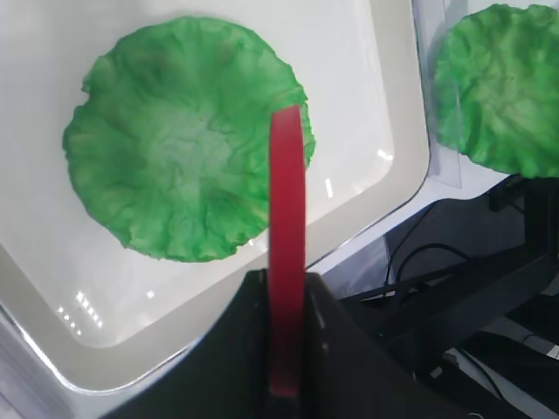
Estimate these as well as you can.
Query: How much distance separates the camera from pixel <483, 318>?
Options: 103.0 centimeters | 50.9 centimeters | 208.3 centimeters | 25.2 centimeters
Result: 50.9 centimeters
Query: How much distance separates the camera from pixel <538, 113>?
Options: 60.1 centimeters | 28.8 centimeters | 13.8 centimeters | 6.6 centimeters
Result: 28.8 centimeters
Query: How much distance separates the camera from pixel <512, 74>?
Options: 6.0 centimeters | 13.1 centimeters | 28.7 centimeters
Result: 28.7 centimeters
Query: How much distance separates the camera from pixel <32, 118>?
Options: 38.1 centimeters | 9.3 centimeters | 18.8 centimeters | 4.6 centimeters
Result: 18.8 centimeters
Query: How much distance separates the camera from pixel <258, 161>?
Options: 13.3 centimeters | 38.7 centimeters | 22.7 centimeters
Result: 22.7 centimeters
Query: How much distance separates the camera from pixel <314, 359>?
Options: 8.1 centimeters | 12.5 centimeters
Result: 8.1 centimeters
